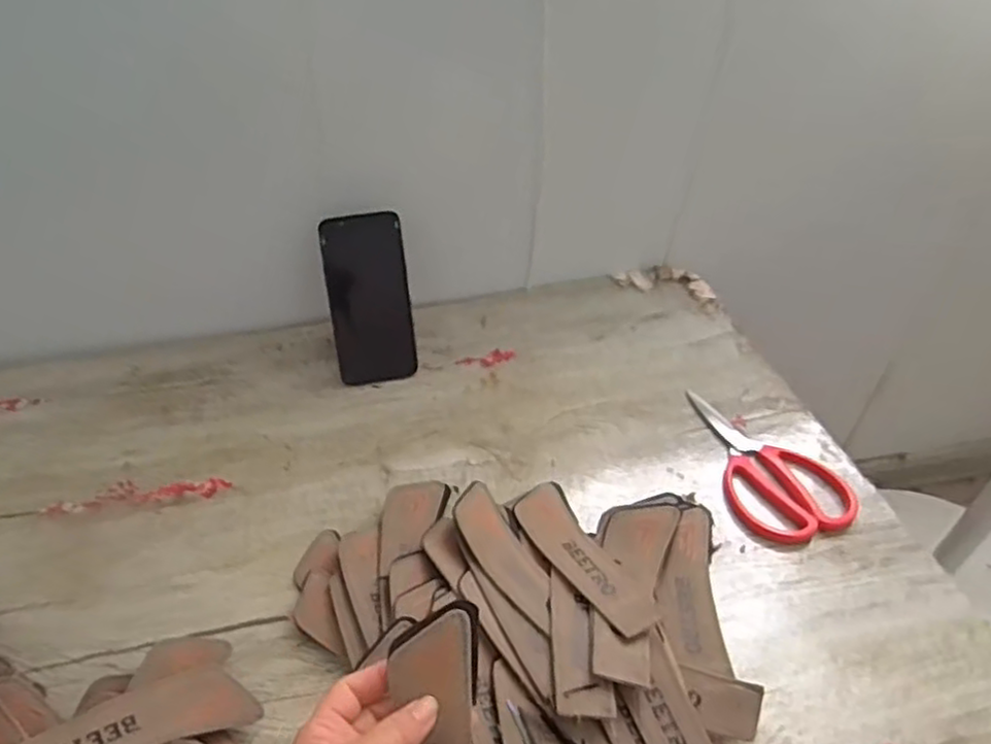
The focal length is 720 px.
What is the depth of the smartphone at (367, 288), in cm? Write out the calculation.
Edges: (356, 214), (380, 382)
Real size parallel to the image plane ≈ 17.5 cm
Apparent size = √((380 - 356)² + (382 - 214)²) = 170 px
Depth = focal length × real size / apparent size = 720 × 17.5 / 170 = 74.1 cm
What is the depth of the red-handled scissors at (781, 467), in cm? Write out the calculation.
Edges: (691, 407), (858, 498)
Real size parallel to the image plane ≈ 17.1 cm
Apparent size = √((858 - 691)² + (498 - 407)²) = 190 px
Depth = focal length × real size / apparent size = 720 × 17.1 / 190 = 64.8 cm
